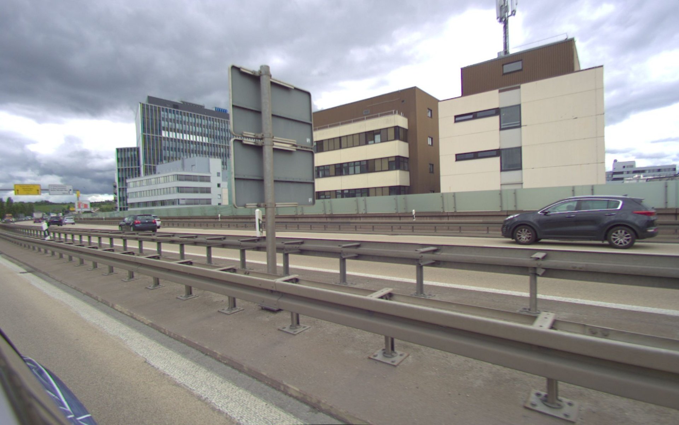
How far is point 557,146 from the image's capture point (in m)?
32.5

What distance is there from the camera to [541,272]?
11.9ft

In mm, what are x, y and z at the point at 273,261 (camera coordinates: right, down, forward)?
(-1589, 1287, 9307)

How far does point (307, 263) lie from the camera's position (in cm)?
891

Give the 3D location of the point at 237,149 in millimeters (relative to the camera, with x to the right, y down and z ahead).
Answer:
(-1265, -779, 4598)

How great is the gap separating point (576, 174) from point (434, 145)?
27812 mm

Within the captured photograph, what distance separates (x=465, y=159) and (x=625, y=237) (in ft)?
92.4

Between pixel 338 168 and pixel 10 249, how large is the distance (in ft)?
146

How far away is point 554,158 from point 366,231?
2168cm

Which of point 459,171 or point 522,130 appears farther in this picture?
point 459,171

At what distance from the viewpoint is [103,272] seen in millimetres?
9110

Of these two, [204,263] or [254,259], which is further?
[254,259]

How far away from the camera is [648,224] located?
10.3 m

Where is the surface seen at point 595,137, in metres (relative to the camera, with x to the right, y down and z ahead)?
(22.80, -6.24, 30.79)

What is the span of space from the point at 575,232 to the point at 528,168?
25.5 metres

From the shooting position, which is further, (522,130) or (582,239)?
(522,130)

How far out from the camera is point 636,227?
10.4 meters

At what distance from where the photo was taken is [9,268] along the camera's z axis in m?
11.2

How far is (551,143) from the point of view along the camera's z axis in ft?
108

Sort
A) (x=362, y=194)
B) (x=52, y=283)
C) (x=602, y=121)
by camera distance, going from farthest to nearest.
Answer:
(x=362, y=194)
(x=602, y=121)
(x=52, y=283)

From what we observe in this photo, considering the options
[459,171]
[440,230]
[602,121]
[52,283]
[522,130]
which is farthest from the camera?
[459,171]

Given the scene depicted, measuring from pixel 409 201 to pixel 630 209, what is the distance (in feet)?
35.1

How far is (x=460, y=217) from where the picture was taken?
18.6 meters
